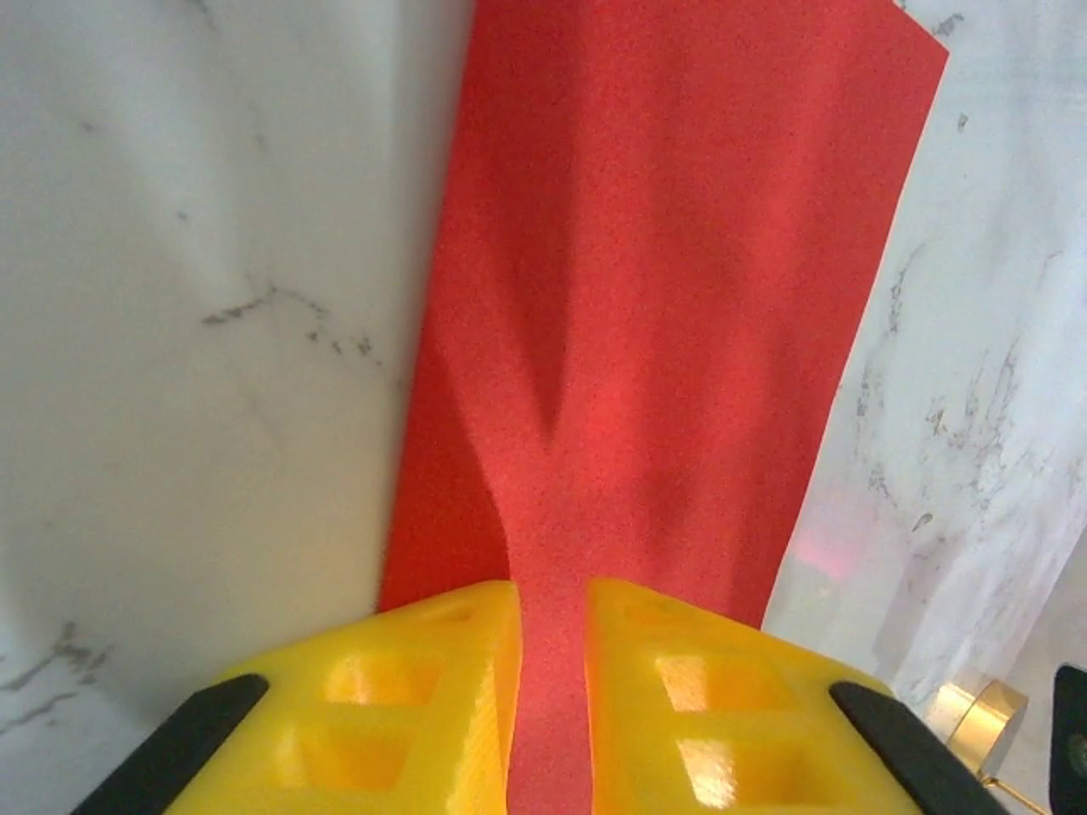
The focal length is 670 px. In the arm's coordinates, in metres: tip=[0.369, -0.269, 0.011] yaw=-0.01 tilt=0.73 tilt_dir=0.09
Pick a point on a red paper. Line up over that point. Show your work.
Red paper: pixel (676, 174)
Going straight down, the gripper lands at: (544, 608)
Gap right in the picture ≈ 0.020 m
Gap up in the picture ≈ 0.058 m
Picture right, in the arm's axes = (cos(yaw), sin(yaw)) = (cos(-0.01), sin(-0.01)) = (1.000, -0.010)
Picture up, in the arm's axes = (-sin(yaw), cos(yaw)) = (0.010, 1.000)
Move = gap right * picture right + gap up * picture up = 0.020 * (1.000, -0.010) + 0.058 * (0.010, 1.000) = (0.021, 0.058) m
Goal = tip + move = (0.369, -0.269) + (0.021, 0.058) = (0.390, -0.211) m
Length of the move = sqrt(0.021^2 + 0.058^2) = 0.062 m
Lined up before the move (within 0.02 m)? 0.062 >= 0.02, so no
